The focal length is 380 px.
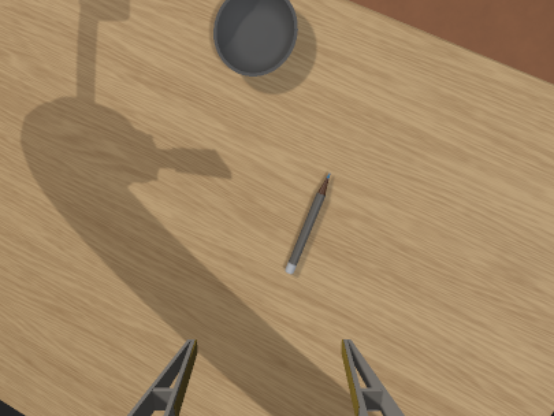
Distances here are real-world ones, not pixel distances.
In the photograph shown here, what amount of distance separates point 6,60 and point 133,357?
0.352 meters

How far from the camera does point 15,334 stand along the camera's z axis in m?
0.456

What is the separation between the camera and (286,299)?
383 millimetres

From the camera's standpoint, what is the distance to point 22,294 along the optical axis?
1.470 ft

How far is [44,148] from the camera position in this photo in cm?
42.1

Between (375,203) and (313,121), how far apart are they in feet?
0.313

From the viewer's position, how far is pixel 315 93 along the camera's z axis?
357mm

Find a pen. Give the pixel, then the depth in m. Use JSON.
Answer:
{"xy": [307, 227], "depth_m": 0.362}

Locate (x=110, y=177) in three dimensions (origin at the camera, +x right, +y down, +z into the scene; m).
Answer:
(-0.177, -0.032, 0.408)

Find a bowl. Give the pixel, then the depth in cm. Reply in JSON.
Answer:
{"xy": [255, 30], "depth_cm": 35.8}

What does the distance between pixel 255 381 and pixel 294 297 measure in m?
0.103

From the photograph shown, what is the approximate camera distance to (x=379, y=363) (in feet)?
1.216

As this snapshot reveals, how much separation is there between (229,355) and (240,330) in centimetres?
3.1

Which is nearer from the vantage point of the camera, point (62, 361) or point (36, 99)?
point (36, 99)

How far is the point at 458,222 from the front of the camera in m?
0.343

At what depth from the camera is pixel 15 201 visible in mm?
436

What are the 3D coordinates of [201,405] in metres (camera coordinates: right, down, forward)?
(-0.082, 0.216, 0.416)
